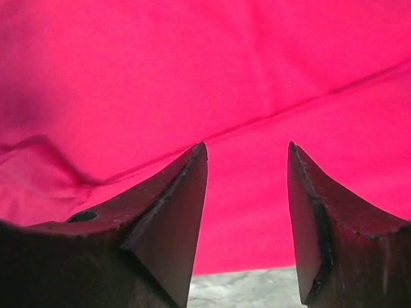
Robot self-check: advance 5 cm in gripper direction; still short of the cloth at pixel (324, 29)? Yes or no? yes
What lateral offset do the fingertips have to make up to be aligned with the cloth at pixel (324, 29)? right: 4.9 cm
